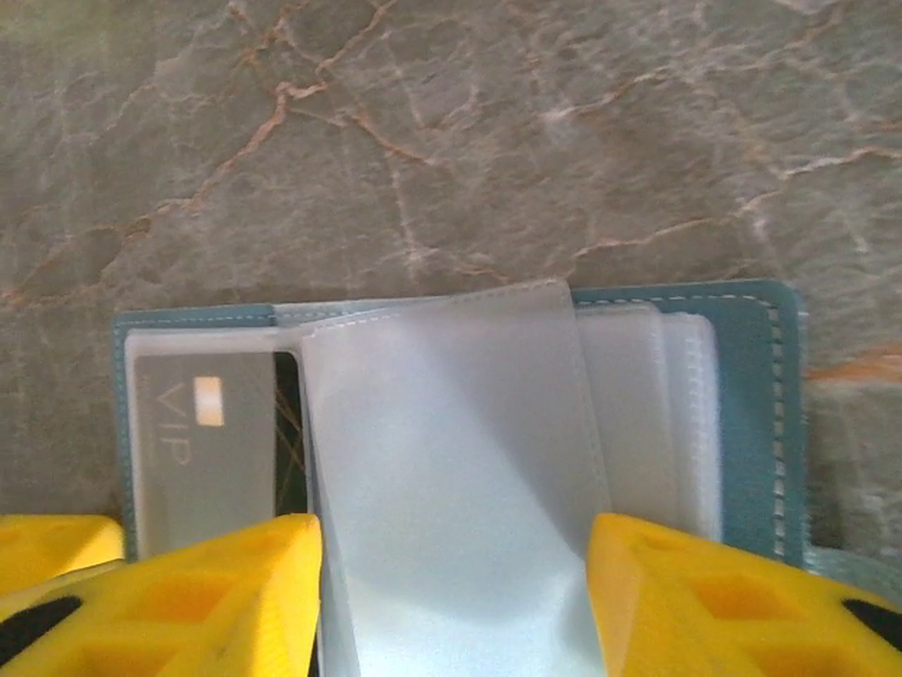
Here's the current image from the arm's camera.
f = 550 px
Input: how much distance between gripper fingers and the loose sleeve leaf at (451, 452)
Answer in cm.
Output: 1.5 cm.
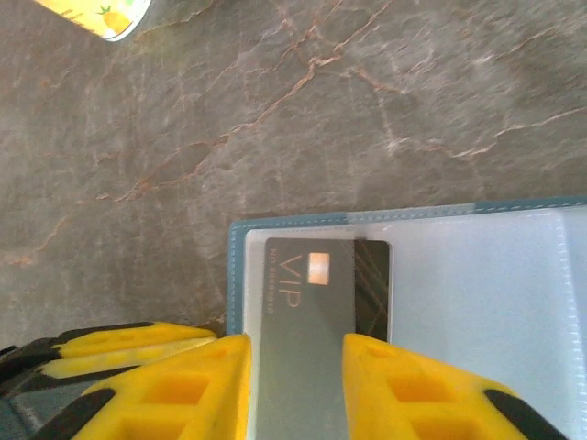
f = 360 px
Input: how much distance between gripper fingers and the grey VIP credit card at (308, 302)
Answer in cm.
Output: 3.7 cm.
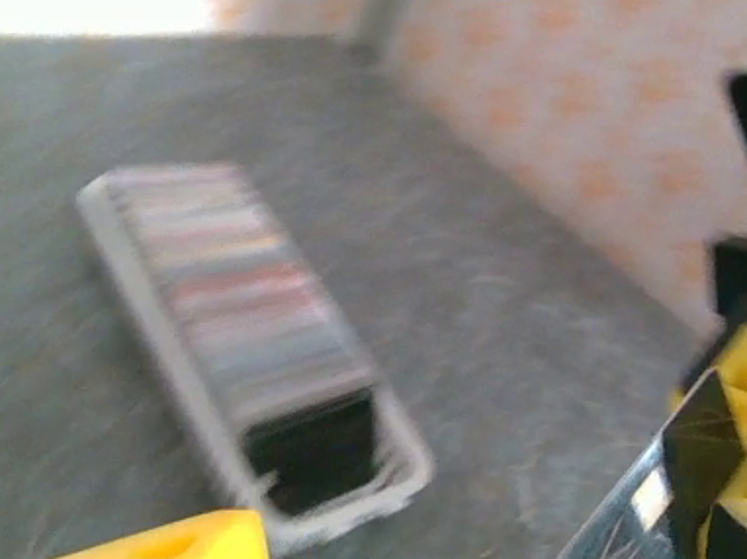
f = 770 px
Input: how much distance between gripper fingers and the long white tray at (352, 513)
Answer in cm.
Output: 29.9 cm.
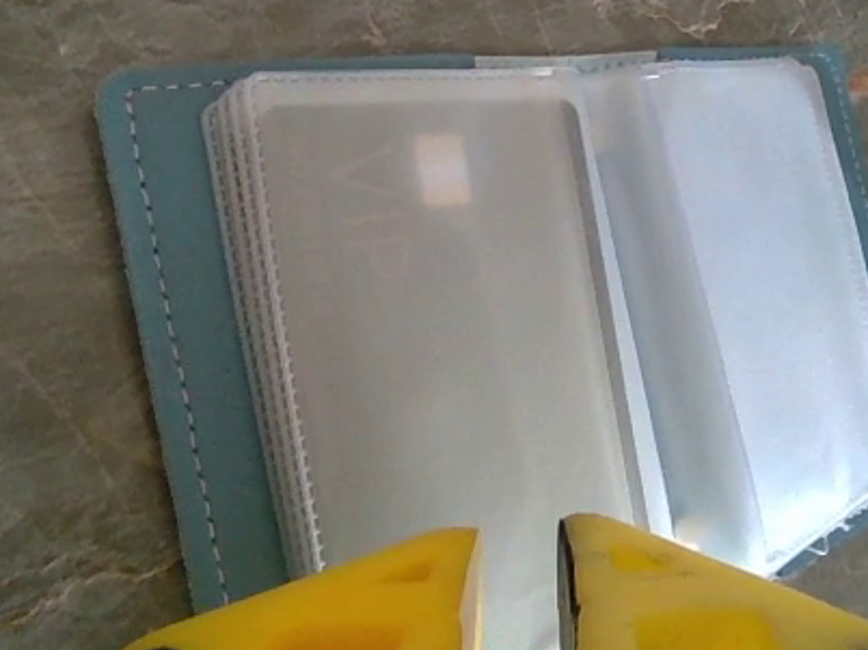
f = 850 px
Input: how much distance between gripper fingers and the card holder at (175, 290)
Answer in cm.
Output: 5.5 cm.
